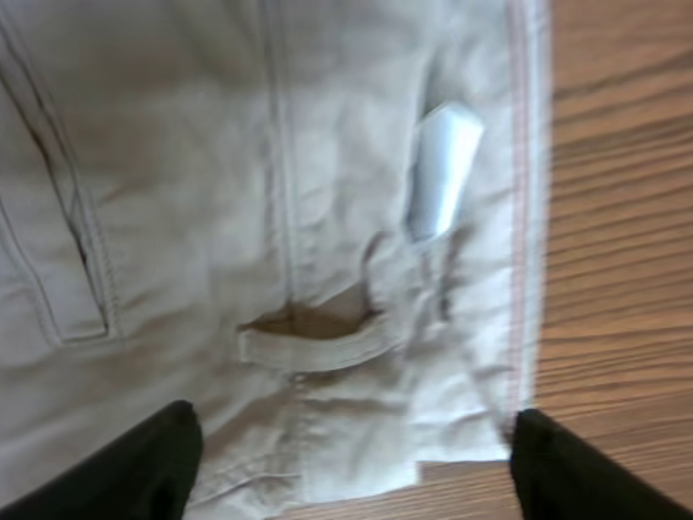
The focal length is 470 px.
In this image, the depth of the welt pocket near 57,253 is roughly 0.173 m.
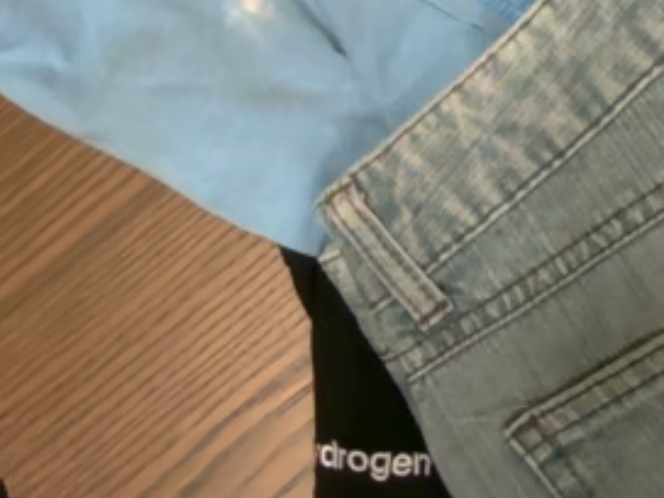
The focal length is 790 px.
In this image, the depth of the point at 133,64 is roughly 0.284 m.
